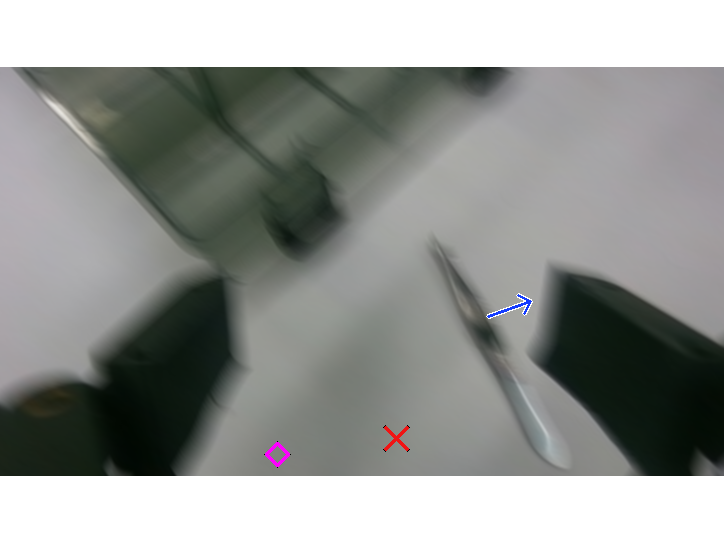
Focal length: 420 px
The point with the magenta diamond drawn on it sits 142 mm from the camera.
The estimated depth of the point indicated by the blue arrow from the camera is 163 mm.
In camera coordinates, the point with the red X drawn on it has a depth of 144 mm.
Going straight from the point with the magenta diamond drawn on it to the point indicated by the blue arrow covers 109 mm.
